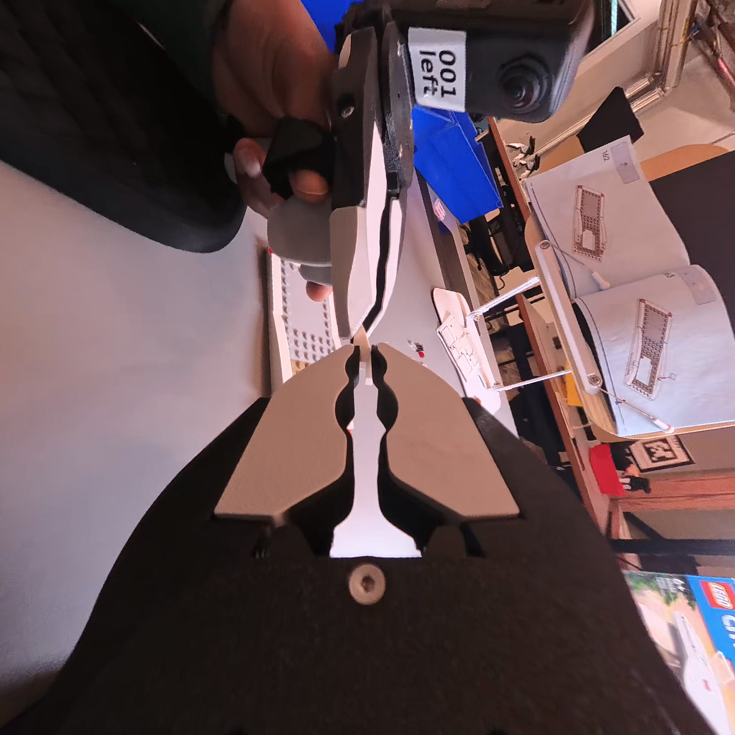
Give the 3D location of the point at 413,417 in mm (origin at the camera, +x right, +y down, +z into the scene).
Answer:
(13, 14, 88)

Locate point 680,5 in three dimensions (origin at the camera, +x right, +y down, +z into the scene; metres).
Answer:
(3.168, -3.656, 3.118)

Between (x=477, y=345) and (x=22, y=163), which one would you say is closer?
(x=22, y=163)

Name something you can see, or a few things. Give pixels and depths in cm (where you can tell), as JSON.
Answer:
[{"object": "open instruction booklet", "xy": [636, 318], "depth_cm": 36.5}, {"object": "toy box", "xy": [696, 636], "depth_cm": 40.7}, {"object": "brick", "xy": [365, 368]}]

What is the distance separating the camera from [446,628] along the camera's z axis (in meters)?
0.045

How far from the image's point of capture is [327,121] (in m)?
0.149

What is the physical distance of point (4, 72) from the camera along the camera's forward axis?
12.2 cm

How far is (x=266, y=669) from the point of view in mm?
41

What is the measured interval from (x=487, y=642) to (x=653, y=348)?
45.2 cm

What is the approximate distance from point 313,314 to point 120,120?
14.6 centimetres

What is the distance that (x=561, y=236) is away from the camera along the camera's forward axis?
41.1cm

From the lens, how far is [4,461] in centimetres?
10.6

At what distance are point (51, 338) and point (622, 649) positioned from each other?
19.1 cm

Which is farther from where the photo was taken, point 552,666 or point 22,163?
point 22,163

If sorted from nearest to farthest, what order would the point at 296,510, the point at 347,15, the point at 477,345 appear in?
the point at 296,510, the point at 347,15, the point at 477,345

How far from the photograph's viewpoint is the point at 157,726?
0.037 m

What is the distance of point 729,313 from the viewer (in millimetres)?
344

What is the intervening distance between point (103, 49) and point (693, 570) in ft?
7.786
